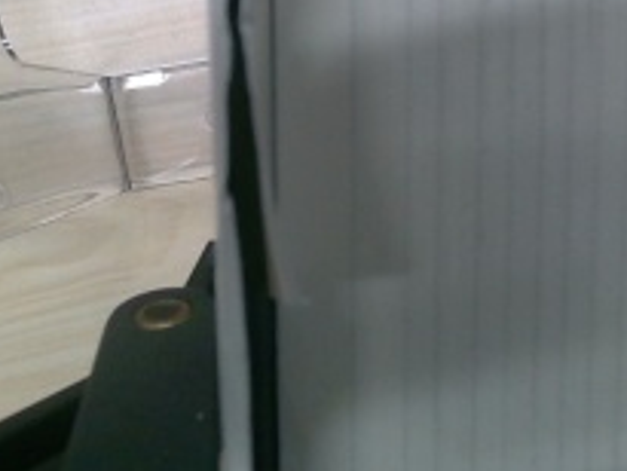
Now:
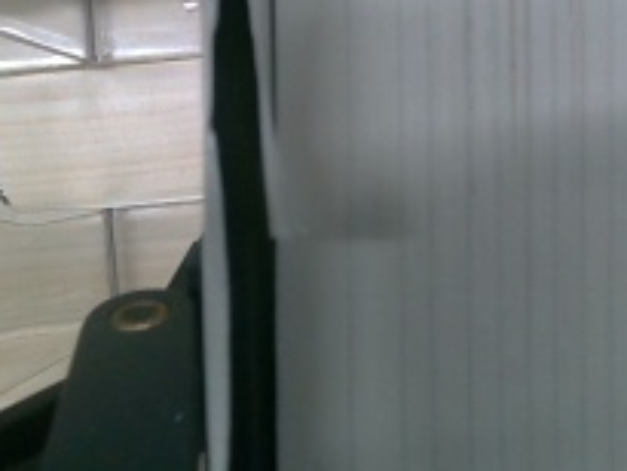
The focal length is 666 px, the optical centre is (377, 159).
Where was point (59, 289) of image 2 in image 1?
[68, 160]
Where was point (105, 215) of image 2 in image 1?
[104, 84]
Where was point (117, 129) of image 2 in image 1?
[106, 1]
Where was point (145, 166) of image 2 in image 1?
[138, 35]
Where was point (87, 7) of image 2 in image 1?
out of view
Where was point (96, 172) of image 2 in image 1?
[90, 44]
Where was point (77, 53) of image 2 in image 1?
out of view
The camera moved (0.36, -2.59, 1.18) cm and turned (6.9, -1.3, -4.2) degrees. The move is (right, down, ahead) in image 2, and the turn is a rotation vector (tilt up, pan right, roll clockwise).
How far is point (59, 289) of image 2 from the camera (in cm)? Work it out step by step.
Same point in image 1: (68, 160)
Lens distortion: small
Corrected for the turn = (68, 160) rotated by (-6.9, 1.3, 4.2) degrees = (82, 218)
Parallax in y = 218 - 289 = -71 px
Pixels from centre = 218 - 159 = 59 px
Depth = (focal length * move down - pixels from centre * move ahead) / parallax = (666 * (-2.59) - 59 * 1.18) / (-71) = (-1724.94 - 69.62) / (-71) = -1794.56 / (-71) = 25.3 cm
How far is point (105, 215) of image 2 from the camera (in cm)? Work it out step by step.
Same point in image 1: (104, 84)
Lens distortion: small
Corrected for the turn = (104, 84) rotated by (-6.9, 1.3, 4.2) degrees = (127, 146)
Parallax in y = 146 - 215 = -69 px
Pixels from centre = 146 - 159 = -13 px
Depth = (focal length * move down - pixels from centre * move ahead) / parallax = (666 * (-2.59) - (-13) * 1.18) / (-69) = (-1724.94 - (-15.34)) / (-69) = -1709.6 / (-69) = 24.8 cm
